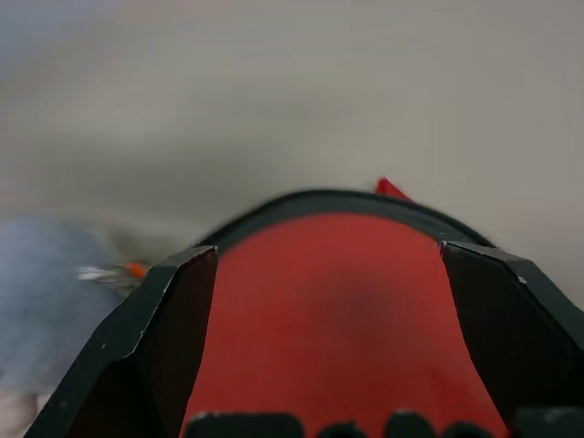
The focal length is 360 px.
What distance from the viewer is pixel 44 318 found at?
0.145 metres

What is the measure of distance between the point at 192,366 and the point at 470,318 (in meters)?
0.066

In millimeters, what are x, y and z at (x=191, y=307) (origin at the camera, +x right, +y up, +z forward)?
(-21, -20, 79)

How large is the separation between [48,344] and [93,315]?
1.9 cm

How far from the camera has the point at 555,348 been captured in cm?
6.1

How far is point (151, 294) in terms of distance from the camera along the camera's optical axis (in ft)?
0.225

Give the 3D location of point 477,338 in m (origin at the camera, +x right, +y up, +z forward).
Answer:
(0.044, -0.028, 0.083)

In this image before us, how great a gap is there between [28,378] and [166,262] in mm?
106

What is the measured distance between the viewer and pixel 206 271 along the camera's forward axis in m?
0.093

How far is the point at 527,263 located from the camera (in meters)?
0.075

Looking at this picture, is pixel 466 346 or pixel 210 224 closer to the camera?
pixel 466 346

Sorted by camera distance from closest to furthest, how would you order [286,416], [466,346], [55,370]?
[286,416] < [466,346] < [55,370]

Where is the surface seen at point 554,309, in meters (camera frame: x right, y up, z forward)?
(0.047, -0.016, 0.063)

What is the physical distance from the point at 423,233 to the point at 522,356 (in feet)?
0.352

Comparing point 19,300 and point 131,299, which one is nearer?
point 131,299

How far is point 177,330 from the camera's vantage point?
0.071 m

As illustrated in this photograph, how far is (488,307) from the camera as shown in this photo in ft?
0.259

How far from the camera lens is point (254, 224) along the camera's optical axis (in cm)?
20.4

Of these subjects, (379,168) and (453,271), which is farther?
(379,168)

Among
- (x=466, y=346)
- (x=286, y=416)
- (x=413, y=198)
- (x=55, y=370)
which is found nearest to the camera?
(x=286, y=416)

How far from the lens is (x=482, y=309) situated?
3.20 inches

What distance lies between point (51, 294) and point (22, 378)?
32 mm
